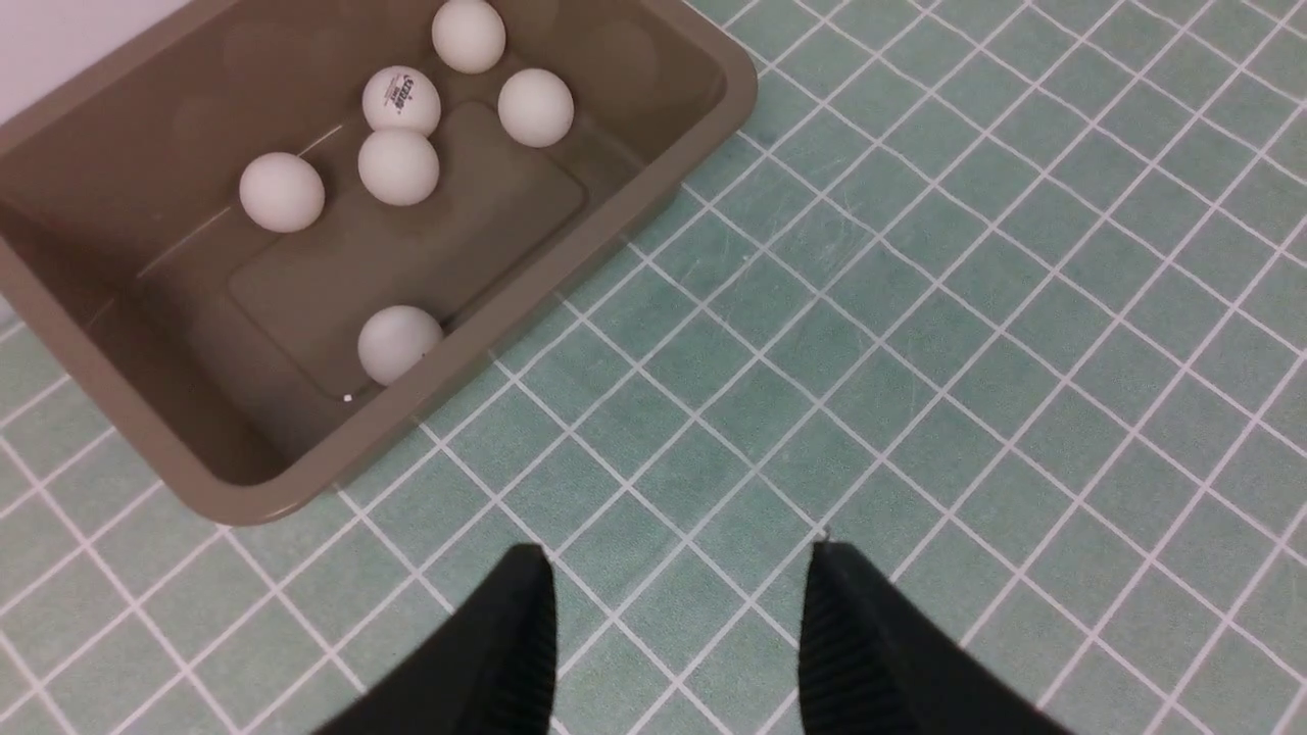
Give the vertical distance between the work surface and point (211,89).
0.068 m
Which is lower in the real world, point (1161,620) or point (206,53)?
point (1161,620)
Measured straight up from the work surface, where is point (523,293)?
0.095 m
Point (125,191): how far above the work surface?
0.048 m
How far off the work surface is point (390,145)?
0.042 m
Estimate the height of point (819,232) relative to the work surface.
0.000 m
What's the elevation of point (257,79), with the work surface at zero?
0.059 m
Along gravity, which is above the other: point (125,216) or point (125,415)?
point (125,415)
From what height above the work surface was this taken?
0.415 m
